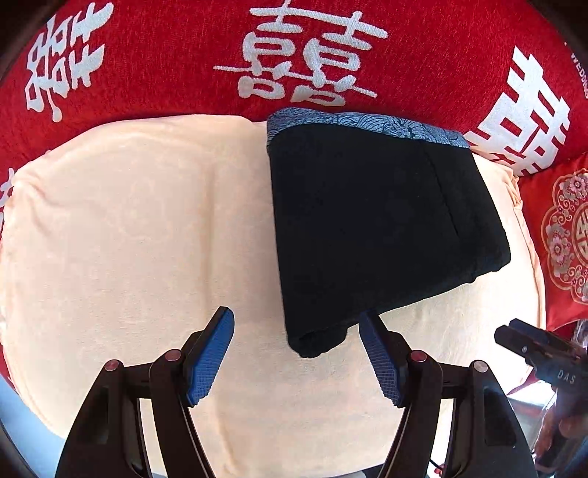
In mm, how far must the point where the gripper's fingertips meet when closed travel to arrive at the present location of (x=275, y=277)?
122

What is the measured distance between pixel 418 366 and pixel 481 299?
1.293 ft

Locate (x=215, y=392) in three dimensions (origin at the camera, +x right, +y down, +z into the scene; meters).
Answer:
(-0.093, 0.165, 0.214)

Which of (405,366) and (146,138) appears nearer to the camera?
(405,366)

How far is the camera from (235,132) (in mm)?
280

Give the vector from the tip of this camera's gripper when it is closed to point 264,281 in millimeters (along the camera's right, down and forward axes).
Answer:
(-34, -1, 117)

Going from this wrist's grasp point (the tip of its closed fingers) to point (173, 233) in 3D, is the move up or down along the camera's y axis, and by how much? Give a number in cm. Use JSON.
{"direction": "up", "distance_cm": 5.4}

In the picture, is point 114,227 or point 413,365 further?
point 114,227

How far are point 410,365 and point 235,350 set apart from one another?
0.206 metres

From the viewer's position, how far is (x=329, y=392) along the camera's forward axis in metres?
0.240

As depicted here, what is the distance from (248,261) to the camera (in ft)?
0.814

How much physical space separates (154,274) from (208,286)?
0.222 feet

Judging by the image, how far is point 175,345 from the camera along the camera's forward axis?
0.712 ft

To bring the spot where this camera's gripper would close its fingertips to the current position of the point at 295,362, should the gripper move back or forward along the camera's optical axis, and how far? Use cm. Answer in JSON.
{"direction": "forward", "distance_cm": 10.8}

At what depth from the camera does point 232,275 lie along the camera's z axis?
0.796 ft

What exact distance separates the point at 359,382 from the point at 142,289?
0.957 ft

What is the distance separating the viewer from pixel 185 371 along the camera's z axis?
6.7cm

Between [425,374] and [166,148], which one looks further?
[166,148]

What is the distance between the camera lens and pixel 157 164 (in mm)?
249

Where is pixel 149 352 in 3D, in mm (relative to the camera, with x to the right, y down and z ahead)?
(-174, 122, 208)

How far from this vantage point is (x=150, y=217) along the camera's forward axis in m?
0.230

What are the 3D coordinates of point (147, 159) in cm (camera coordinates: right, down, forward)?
(-20.6, -12.7, 24.9)

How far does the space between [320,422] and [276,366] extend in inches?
4.17

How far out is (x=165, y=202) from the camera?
236 mm

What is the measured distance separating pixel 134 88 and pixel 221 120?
15.2cm
